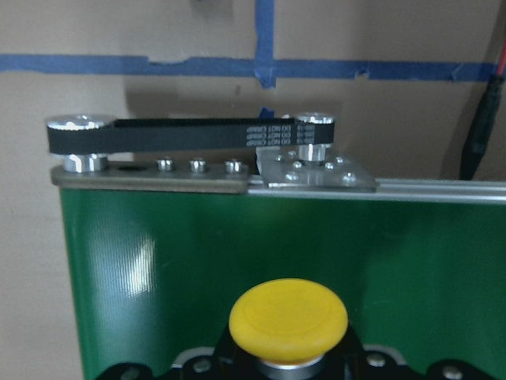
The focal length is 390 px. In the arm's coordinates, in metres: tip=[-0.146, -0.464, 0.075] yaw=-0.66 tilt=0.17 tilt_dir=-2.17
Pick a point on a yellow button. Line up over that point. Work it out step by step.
Yellow button: at (287, 317)
Where the gripper would land: (273, 240)
Offset right in the picture ≈ -0.002 m
Offset up in the picture ≈ 0.027 m (measured in the arm's xy plane; from this camera angle, the point appears below the landing spot)
Picture right, in the arm's axes = (cos(yaw), sin(yaw)) = (cos(-0.66), sin(-0.66)) = (0.790, -0.613)
Picture up, in the arm's axes = (-sin(yaw), cos(yaw)) = (0.613, 0.790)
Move = offset right · picture right + offset up · picture up = -0.002 · (0.790, -0.613) + 0.027 · (0.613, 0.790) = (0.015, 0.023) m
Target = tip + move = (-0.146, -0.464) + (0.015, 0.023) = (-0.131, -0.441) m
Distance to move = √(0.015² + 0.023²) = 0.027 m
Lined up before moving (within 0.02 m)? 0.027 ≥ 0.02, so no
